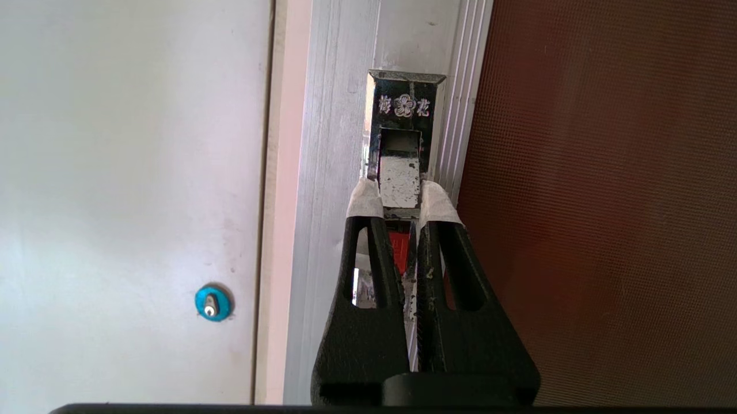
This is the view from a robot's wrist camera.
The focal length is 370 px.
Q: Distance of the spot at pixel (109, 391) from camera < 40 centimeters?
A. Yes
B. No
A: B
Q: Could you estimate how far the spot at pixel (182, 386) is from the camera?
A. 80 centimeters
B. 48 centimeters
A: B
Q: depth from camera for the spot at pixel (38, 391)
A. 31 centimeters
B. 50 centimeters
C. 20 centimeters
A: B
Q: Work out how far the spot at pixel (109, 391) is from the spot at pixel (38, 391).
A. 24 centimeters
B. 39 centimeters
C. 15 centimeters
D. 9 centimeters
A: D
Q: How far is the spot at pixel (178, 293) from the spot at pixel (126, 355)?
A. 24 centimeters
B. 13 centimeters
A: B
Q: Give the depth of the spot at pixel (133, 375) relative to the camera.
A. 48 centimeters
B. 27 centimeters
A: A
